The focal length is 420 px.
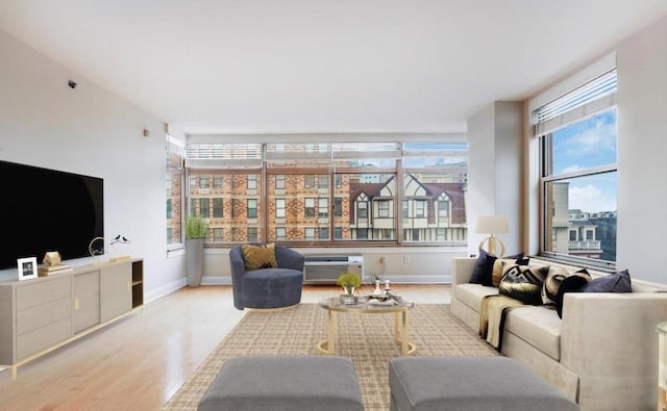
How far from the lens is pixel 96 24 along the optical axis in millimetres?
3287

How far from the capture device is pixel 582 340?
2531 millimetres

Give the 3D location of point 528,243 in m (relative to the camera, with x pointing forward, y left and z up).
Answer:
(5.44, -2.51, -0.49)

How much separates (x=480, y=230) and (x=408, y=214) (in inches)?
110

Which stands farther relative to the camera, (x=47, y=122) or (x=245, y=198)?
(x=245, y=198)

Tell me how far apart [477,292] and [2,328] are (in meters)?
4.06

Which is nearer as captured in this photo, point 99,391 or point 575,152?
point 99,391

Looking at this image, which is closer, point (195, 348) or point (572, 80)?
point (195, 348)

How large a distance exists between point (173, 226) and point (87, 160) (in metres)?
2.74

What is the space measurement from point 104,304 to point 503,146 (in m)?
5.07

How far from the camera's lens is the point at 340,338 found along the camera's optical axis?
13.4ft

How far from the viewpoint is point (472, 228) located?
643 cm

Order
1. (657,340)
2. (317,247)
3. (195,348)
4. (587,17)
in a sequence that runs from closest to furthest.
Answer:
(657,340)
(587,17)
(195,348)
(317,247)

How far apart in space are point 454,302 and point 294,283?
196 centimetres

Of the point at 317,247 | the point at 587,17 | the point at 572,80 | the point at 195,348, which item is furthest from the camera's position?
the point at 317,247

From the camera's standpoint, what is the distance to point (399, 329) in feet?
13.7

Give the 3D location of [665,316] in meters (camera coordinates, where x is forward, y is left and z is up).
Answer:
(2.51, -1.96, -0.66)

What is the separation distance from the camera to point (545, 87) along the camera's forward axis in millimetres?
5070

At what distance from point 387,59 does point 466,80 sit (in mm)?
1173

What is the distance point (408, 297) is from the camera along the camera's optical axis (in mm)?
6359

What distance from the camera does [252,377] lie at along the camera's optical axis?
6.20 feet

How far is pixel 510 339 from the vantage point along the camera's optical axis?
11.4 ft

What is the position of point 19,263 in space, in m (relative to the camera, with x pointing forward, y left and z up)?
(3.36, 2.49, -0.46)
